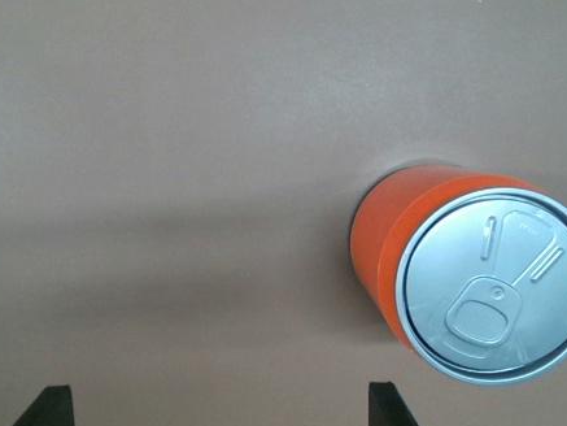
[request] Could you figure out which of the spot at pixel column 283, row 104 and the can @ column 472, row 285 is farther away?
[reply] The spot at pixel column 283, row 104.
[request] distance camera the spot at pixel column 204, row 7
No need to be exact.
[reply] Around 57 cm.
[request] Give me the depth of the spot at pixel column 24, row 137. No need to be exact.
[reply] Around 60 cm.
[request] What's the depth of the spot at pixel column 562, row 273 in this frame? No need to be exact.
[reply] Around 41 cm.
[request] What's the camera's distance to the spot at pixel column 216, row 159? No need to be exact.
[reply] Around 60 cm.
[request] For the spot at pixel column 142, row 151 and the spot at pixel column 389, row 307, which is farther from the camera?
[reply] The spot at pixel column 142, row 151.
